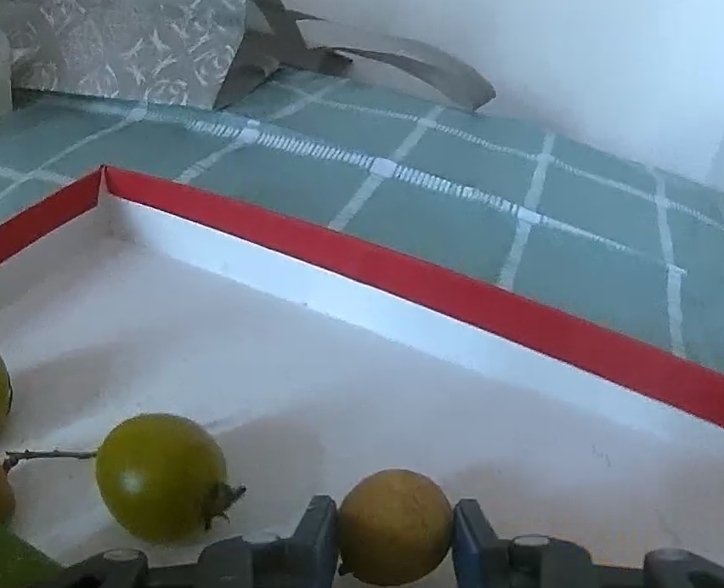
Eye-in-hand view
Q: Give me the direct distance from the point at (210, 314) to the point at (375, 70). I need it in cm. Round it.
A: About 40 centimeters.
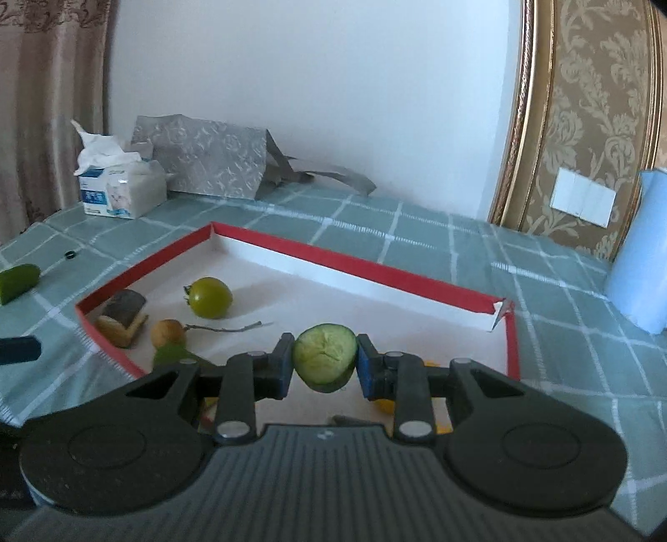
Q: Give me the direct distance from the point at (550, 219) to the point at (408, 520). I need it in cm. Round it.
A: About 72 centimeters.
